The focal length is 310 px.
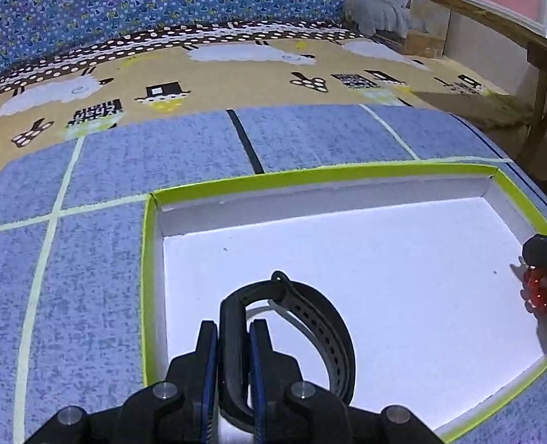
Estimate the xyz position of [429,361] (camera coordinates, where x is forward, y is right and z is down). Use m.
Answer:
(0.131, 0.081, 0.067)

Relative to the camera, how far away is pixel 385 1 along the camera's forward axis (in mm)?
966

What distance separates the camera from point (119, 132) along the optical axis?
27.3 centimetres

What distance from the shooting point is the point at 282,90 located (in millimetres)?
563

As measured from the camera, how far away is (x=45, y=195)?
0.663 feet

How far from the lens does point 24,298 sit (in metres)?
0.134

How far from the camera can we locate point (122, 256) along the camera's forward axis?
6.55 inches

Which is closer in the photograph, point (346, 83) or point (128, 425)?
point (128, 425)

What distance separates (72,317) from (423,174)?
9.52 inches

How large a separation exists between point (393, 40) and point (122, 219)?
1269mm

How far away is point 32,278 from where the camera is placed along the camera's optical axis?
146mm

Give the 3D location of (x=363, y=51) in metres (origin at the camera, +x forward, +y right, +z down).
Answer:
(0.943, 0.332, -0.597)

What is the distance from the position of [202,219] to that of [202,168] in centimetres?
7.0

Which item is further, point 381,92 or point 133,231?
point 381,92

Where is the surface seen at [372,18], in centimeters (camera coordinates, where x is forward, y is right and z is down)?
(107.2, 44.7, -86.3)

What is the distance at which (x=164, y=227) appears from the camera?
170 mm

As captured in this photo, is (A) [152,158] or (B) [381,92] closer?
(A) [152,158]

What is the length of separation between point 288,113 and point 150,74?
0.503 metres

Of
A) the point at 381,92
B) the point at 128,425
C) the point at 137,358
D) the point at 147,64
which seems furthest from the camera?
the point at 147,64

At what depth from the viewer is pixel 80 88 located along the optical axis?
59.5cm

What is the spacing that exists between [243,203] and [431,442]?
153 mm

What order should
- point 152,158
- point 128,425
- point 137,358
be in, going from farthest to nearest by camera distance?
point 152,158 > point 137,358 > point 128,425

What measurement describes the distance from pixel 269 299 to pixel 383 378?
0.067 m
